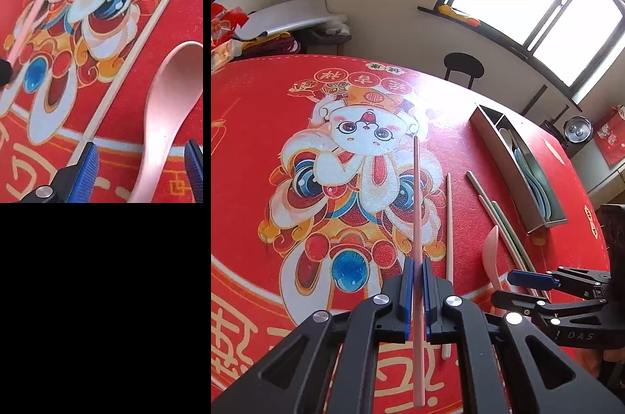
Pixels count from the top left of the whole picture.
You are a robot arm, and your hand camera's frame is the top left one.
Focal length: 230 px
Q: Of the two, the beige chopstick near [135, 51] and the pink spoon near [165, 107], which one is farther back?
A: The beige chopstick.
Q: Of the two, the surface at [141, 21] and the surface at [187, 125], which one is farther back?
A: The surface at [141, 21].
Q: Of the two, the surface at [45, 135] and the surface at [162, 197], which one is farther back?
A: The surface at [45, 135].
